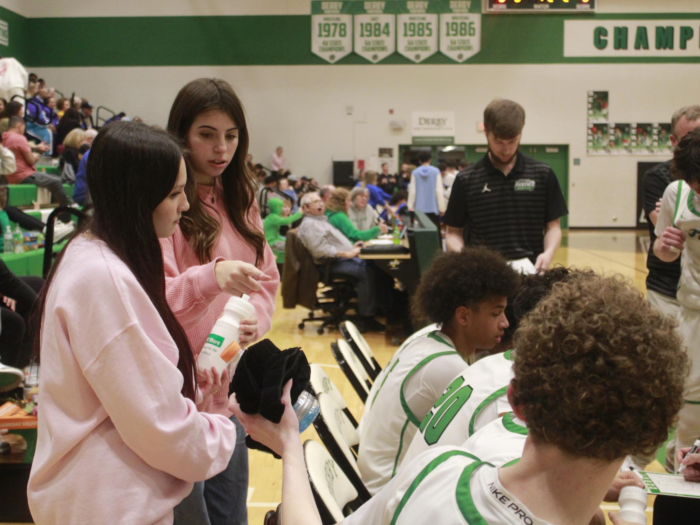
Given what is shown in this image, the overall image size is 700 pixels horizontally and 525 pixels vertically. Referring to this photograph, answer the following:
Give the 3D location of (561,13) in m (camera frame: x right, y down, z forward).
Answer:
(5.25, -6.18, 16.36)

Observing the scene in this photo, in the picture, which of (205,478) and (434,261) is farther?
(434,261)

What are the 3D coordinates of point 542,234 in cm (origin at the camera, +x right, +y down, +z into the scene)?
(98, -14, 337)

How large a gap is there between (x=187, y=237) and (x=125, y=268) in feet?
1.93

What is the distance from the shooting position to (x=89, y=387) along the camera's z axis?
3.55 feet

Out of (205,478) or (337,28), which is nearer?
(205,478)

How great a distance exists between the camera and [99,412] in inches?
42.9

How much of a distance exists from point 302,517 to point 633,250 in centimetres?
1297

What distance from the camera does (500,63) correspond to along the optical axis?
656 inches

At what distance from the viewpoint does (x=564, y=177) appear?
17063 millimetres

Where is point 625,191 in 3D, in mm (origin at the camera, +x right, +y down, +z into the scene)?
(7096, -1830, 16958)

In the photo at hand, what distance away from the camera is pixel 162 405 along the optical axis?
1075 mm

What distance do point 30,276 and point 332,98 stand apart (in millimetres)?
12851

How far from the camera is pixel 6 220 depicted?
6.33 m

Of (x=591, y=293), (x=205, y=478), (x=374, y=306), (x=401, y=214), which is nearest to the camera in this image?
(x=591, y=293)

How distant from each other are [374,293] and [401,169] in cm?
1007

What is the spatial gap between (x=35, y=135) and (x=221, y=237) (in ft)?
41.3

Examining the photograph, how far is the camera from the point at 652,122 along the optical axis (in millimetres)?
16589

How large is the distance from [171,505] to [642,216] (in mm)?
17481

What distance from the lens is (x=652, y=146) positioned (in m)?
16.7

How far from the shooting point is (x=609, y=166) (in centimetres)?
1689

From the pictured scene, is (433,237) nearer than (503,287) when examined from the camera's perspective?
No

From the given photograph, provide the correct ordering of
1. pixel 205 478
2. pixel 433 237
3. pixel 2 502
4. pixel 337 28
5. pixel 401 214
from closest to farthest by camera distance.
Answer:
pixel 205 478, pixel 2 502, pixel 433 237, pixel 401 214, pixel 337 28
